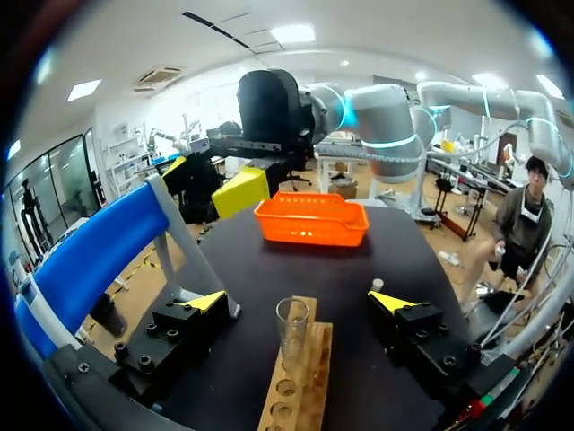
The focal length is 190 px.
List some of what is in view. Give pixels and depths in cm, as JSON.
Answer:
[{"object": "tube", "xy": [292, 326], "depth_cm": 11.9}]

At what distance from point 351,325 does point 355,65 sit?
4907mm

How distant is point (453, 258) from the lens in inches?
54.35

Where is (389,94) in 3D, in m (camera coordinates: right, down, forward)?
(0.140, -0.195, 0.211)

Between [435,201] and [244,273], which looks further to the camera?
[435,201]

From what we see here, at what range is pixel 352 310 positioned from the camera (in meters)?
0.33

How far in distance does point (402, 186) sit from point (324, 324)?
361.0cm

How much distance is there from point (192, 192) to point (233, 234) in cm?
96.2

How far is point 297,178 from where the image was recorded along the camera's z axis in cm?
308.1

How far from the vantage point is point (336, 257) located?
1.511ft

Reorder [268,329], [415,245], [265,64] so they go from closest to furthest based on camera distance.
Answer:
[268,329], [415,245], [265,64]

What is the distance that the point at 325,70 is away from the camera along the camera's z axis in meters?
3.66

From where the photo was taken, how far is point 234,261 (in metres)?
0.46

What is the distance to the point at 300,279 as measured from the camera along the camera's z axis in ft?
1.33

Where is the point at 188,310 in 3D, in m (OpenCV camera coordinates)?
(-0.047, 0.038, 0.068)

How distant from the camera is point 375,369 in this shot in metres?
0.22

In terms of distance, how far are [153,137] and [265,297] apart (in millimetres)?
2692
